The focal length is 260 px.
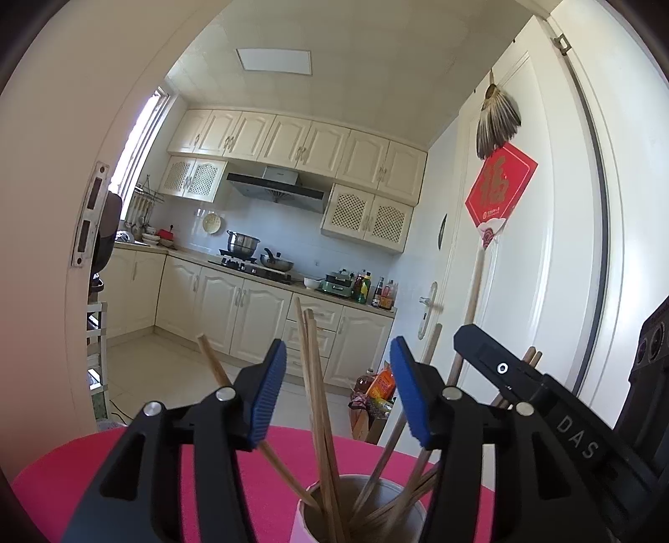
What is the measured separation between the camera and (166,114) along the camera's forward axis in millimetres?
1726

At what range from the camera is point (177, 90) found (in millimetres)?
1686

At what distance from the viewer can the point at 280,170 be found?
2.085 m

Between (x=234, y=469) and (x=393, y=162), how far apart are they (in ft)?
7.737

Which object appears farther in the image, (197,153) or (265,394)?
(197,153)

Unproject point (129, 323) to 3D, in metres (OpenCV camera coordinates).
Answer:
(-1.611, 0.344, 1.483)

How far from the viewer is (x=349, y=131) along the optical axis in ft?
6.764

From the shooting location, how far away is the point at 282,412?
4.756ft

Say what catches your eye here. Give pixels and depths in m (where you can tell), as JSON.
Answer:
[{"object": "holder cup", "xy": [311, 507]}, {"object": "red diamond door poster", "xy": [499, 188], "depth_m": 0.654}, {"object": "pink table cover", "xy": [62, 472]}]

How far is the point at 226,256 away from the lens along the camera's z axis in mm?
2102

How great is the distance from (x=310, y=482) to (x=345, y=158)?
224.9cm

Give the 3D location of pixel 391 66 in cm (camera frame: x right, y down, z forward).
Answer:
(34.1, -136.5, 120.1)

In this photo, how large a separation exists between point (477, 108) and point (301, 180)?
168.7 centimetres

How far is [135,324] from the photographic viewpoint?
1.565m

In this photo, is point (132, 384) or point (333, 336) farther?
point (333, 336)

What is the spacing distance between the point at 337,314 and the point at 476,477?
1892 millimetres

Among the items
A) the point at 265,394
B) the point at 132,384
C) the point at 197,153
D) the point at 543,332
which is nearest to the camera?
the point at 265,394

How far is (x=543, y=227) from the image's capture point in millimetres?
441
